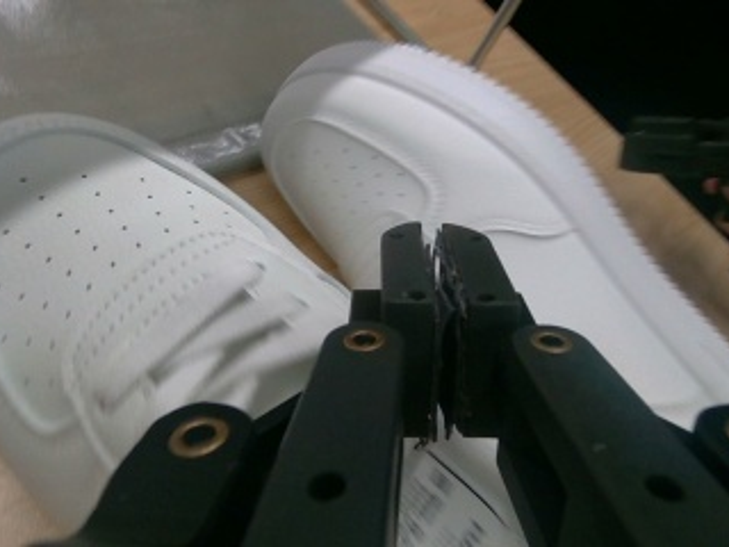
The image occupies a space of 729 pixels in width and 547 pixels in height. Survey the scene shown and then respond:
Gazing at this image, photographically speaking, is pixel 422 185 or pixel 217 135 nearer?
pixel 422 185

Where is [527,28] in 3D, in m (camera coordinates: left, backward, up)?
(-0.203, -0.601, 0.305)

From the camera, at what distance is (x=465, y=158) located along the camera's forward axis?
18.1 cm

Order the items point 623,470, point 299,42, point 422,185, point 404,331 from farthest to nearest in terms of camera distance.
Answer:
point 299,42
point 422,185
point 404,331
point 623,470

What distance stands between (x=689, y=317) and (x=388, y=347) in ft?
0.568

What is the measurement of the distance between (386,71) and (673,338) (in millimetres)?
152

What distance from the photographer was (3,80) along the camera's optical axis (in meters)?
0.236

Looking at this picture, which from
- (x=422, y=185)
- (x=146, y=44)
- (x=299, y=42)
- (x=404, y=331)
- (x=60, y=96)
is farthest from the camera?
(x=299, y=42)

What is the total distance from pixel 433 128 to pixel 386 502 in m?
0.156

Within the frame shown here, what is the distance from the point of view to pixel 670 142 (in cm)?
28.8

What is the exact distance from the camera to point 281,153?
0.216 metres

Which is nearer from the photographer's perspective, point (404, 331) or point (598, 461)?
point (598, 461)

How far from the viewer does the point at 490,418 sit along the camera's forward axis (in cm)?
8.7

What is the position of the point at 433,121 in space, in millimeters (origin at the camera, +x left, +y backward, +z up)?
(-26, -185, 57)

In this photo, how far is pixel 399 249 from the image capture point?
10.5 centimetres

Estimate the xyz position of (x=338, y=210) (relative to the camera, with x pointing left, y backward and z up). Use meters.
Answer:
(0.010, -0.205, 0.026)

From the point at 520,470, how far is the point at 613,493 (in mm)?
27

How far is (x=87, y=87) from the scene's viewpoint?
0.825 feet

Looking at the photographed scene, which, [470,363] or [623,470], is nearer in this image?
[623,470]

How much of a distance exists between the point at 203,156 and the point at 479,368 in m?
0.210

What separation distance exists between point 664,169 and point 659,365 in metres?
0.175

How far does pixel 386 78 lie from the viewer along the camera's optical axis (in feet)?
0.631

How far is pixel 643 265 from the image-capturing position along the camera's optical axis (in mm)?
193
